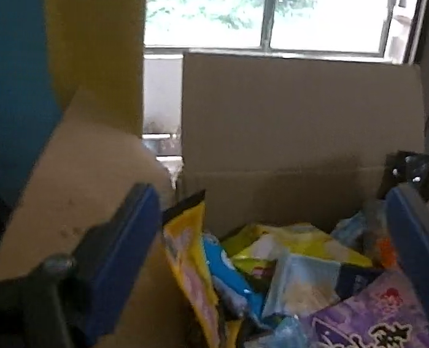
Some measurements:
**Question:** If I drew a straight line from the pale blue-white wrapper @ (304, 282) to the purple printed snack packet @ (380, 341), how long would it be?
**Answer:** approx 7.7 centimeters

**Question:** Find which of the spot at (287, 109) and the purple printed snack packet @ (380, 341) lies farther from the camera.
**Answer:** The spot at (287, 109) sits farther back.

**Question:** Checking: how far is the pale blue-white wrapper @ (304, 282) from my camera right now?
**Answer:** I'd estimate 28.8 centimeters.

**Question:** How much distance lies between the spot at (398, 222) and the spot at (287, 109), point to point?
**Answer:** Around 27.2 centimeters.

**Question:** Give me the range from the camera to the spot at (210, 83).
**Answer:** It's roughly 35.0 centimeters from the lens.

**Question:** Order the spot at (411, 103) and the spot at (7, 184) by distance to the camera: which is closest?
**Answer:** The spot at (7, 184), I think.

**Question:** Where along the depth axis is the spot at (398, 222), counting from the camera?
**Answer:** Roughly 10.0 centimeters from the viewpoint.

**Question:** Say the depth of the spot at (357, 18).
**Answer:** That's 174.6 centimeters.

